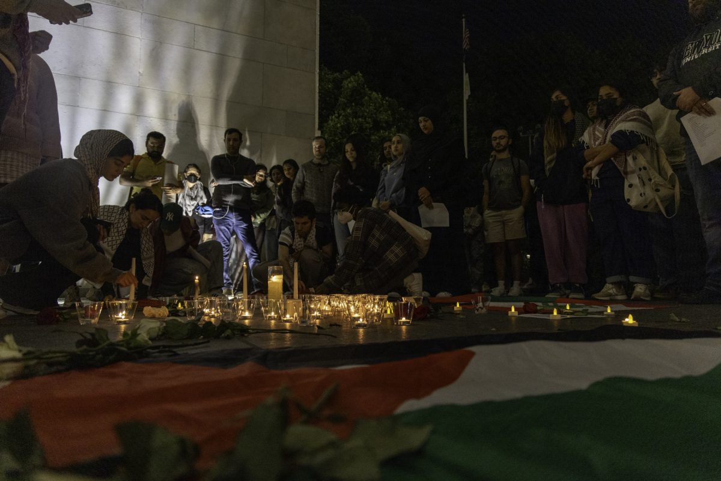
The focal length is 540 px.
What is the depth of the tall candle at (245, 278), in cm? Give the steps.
Edge pixels: (244, 262), (245, 298)
Actual size ~ 25.2 cm
Size in pixels = sqrt((245 - 244)**2 + (298 - 262)**2) = 36 px
Distance = focal length * actual size / size in pixels = 540 * 25.2 / 36 = 378.0 cm
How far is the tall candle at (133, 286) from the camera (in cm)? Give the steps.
Edge pixels: (134, 257), (131, 300)
Actual size ~ 25.8 cm
Size in pixels = sqrt((134 - 131)**2 + (300 - 257)**2) = 43 px
Distance = focal length * actual size / size in pixels = 540 * 25.8 / 43 = 324.0 cm
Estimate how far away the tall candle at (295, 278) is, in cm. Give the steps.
Edge pixels: (295, 261), (295, 299)
Actual size ~ 22.8 cm
Size in pixels = 299 - 261 = 38 px
Distance = focal length * actual size / size in pixels = 540 * 22.8 / 38 = 324.0 cm
